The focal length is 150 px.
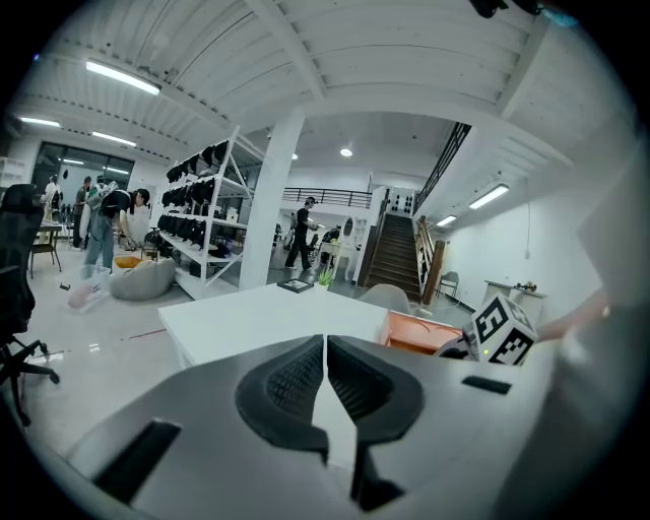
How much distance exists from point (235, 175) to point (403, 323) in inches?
81.15

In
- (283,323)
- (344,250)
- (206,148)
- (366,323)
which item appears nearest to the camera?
(283,323)

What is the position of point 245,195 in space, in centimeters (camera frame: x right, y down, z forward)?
(-105.0, -86.2, 181.7)

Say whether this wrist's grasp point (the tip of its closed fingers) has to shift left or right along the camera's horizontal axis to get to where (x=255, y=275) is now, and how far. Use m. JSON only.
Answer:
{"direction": "left", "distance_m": 0.825}

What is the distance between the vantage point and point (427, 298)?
2614 millimetres

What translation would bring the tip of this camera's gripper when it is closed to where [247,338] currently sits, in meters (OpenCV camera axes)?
(-0.171, 0.113, 0.175)

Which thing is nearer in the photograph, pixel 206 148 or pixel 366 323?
pixel 366 323

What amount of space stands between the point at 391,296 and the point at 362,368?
1.135 metres

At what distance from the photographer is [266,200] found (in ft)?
5.298

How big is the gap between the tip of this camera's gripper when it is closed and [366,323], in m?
0.419

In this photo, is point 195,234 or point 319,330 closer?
point 319,330

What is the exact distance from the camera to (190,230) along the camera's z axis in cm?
132.0

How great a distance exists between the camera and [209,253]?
5.077 ft

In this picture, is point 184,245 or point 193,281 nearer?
point 184,245

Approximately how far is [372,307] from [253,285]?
152.2cm

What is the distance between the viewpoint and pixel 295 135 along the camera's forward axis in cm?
161.6

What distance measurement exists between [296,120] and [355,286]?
9.880 ft

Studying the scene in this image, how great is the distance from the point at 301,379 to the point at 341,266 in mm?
3991

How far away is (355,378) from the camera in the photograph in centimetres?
7.7

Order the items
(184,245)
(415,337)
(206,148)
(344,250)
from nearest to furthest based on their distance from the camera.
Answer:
(415,337) < (206,148) < (184,245) < (344,250)

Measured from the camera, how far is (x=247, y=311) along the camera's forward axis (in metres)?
0.394

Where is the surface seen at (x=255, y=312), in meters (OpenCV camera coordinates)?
(-0.195, 0.147, 0.401)

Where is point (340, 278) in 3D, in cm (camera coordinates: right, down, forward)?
(38.5, 44.0, 360.5)

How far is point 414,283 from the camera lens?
321.4 centimetres

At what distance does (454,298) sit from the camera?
131.68 inches

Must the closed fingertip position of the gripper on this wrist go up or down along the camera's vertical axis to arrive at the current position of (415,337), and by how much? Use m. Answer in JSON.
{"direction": "down", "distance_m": 0.114}

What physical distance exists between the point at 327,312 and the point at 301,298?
0.131m
